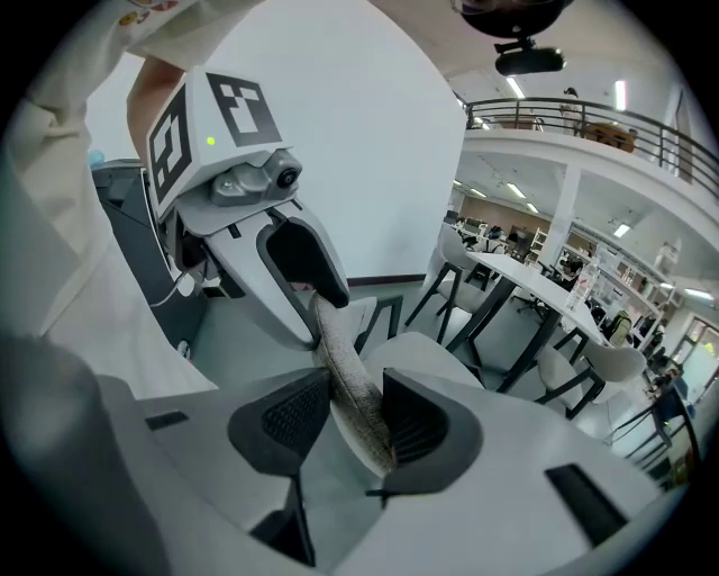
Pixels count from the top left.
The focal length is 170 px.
Find the real distance, not the image one, between the spot at pixel (408, 169) and the backrest seen at (348, 383). Answer in feet. ~5.6 feet.
Which of the spot at pixel (493, 186) or the backrest seen at (348, 383) is the shorter distance from the camera? The backrest seen at (348, 383).
Guess how far the spot at pixel (330, 281) is from the lens. Answer in feet. ~0.5 feet.
The spot at pixel (373, 156) and the spot at pixel (400, 226): distance? Answer in feet. ~2.3 feet.
How far are the spot at pixel (485, 160) and the spot at pixel (493, 186) from each other? Answer in feet. ~5.9 feet.
Is the spot at pixel (373, 156) less than 3 feet away from where the picture was taken? Yes or no? No.
Determine whether the spot at pixel (408, 169) is positioned farther from the camera than the spot at pixel (400, 226). Yes or no? No.
